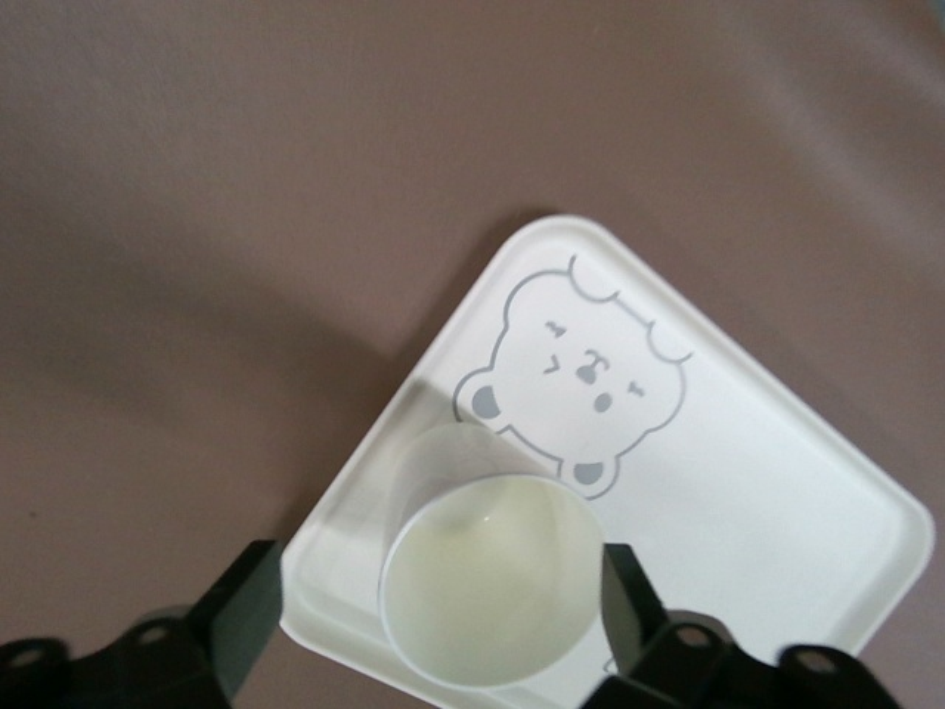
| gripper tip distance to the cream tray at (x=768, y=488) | 0.202 meters |
